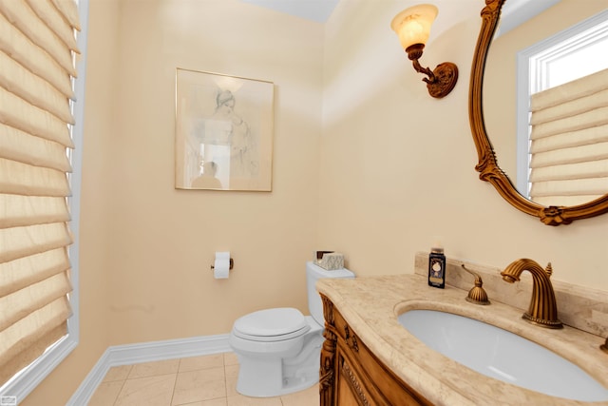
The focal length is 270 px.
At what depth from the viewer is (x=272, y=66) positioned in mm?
2301

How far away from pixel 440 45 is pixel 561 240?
0.88m

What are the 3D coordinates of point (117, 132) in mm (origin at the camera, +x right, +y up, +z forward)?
(-1344, 506, 1954)

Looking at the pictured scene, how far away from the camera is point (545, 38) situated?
0.79 m

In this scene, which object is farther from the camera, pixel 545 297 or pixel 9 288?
pixel 9 288

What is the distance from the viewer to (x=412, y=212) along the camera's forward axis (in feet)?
4.20

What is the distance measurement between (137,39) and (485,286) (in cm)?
258

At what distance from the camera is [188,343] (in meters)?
2.08

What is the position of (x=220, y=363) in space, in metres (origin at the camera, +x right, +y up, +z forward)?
(-0.61, -1.17, 1.98)

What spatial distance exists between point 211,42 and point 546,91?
220cm

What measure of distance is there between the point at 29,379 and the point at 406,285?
1.47m

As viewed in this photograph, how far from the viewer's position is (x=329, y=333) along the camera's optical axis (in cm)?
92

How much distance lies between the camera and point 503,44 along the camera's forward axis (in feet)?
2.93

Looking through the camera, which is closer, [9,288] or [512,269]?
[512,269]

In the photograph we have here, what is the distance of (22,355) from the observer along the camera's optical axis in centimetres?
102

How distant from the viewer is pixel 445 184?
3.66ft

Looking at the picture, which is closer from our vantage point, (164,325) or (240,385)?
(240,385)

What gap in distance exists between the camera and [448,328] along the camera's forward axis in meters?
0.77

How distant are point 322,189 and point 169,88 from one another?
1431 millimetres

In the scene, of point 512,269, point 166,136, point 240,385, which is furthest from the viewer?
point 166,136

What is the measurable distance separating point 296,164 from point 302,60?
3.02 ft

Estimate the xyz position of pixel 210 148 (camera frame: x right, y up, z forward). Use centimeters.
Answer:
(-73, 42, 212)

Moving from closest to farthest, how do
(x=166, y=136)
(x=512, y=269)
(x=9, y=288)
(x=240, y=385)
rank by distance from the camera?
(x=512, y=269)
(x=9, y=288)
(x=240, y=385)
(x=166, y=136)
